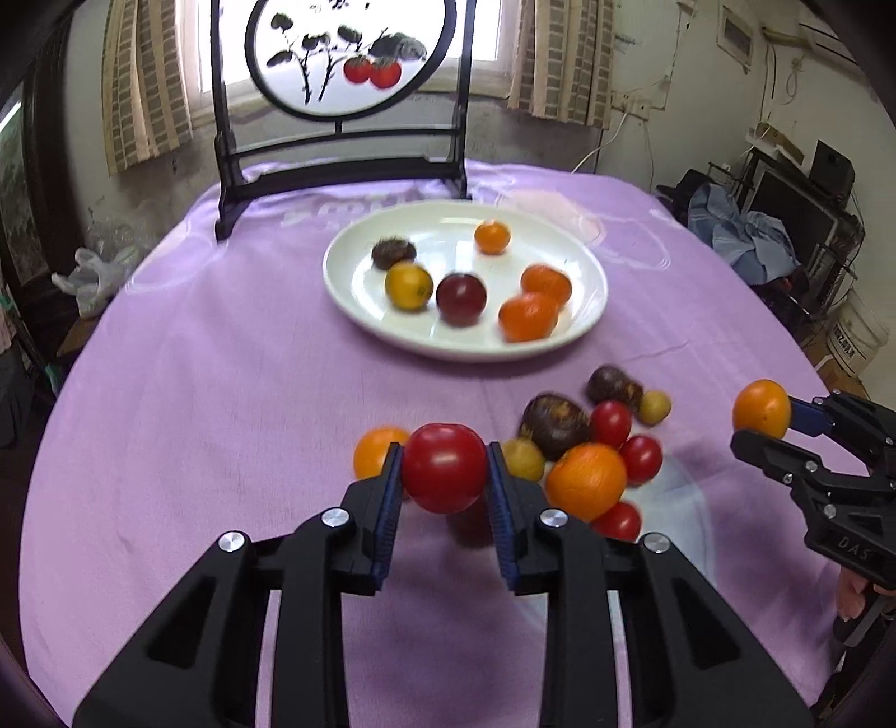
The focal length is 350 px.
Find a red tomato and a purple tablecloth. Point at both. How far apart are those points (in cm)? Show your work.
Red tomato: pixel (444, 467), depth ≈ 9.9 cm
Purple tablecloth: pixel (225, 393), depth ≈ 21.2 cm
Offset across the image ≈ 15.7 cm
Depth offset = 21.2 − 9.9 = 11.3 cm
Total distance = √(offset across the image² + depth offset²) = √(15.7² + 11.3²) = 19.3 cm
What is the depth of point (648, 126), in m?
0.889
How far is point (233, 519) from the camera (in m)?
0.157
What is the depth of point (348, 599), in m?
0.140
